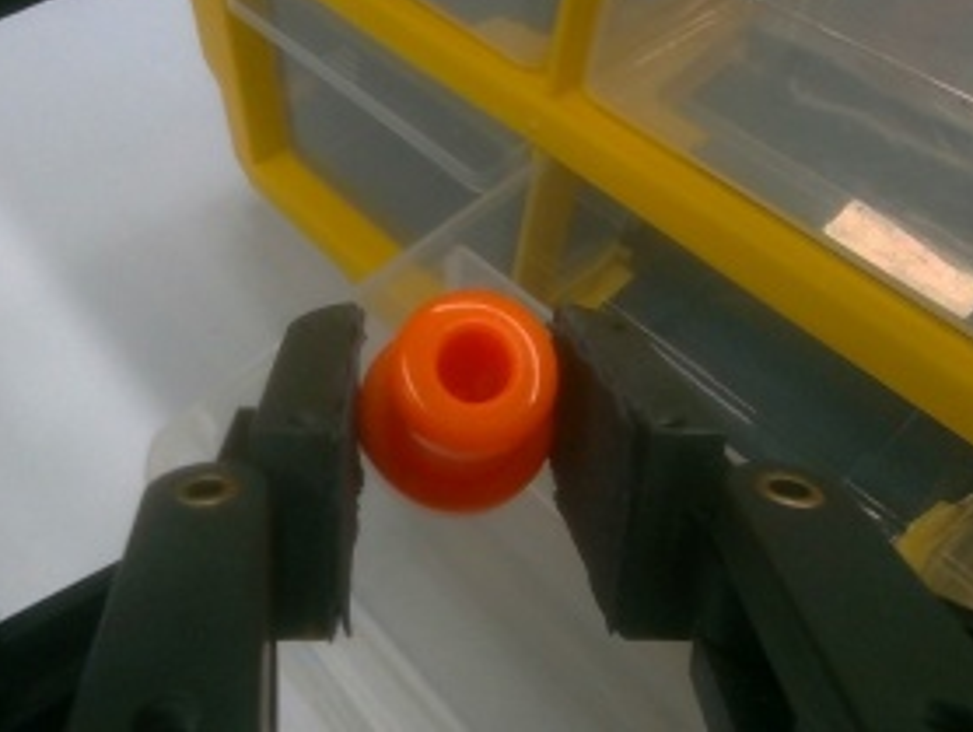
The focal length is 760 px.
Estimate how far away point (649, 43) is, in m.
0.147
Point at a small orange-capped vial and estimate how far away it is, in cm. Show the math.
Location: (463, 376)
Edges: (456, 292), (456, 509)
Apparent size = 509 - 292 = 217 px
Actual size ≈ 2.5 cm
Depth = focal length × actual size / apparent size = 760 × 2.5 / 217 = 8.8 cm
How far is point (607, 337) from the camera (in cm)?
8.9
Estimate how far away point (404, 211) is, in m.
0.250
